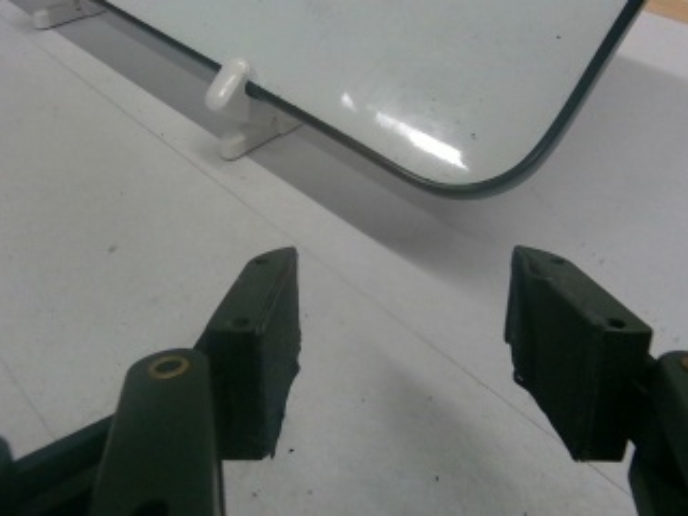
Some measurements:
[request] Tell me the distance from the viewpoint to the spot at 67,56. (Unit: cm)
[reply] 25.4 cm.
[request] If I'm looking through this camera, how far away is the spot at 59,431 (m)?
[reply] 0.131 m.
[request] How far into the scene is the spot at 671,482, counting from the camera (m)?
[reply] 0.060 m.
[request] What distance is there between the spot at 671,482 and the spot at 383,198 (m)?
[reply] 0.141 m.
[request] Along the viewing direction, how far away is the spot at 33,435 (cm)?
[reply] 13.0 cm.
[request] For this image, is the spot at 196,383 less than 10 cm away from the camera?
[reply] Yes.
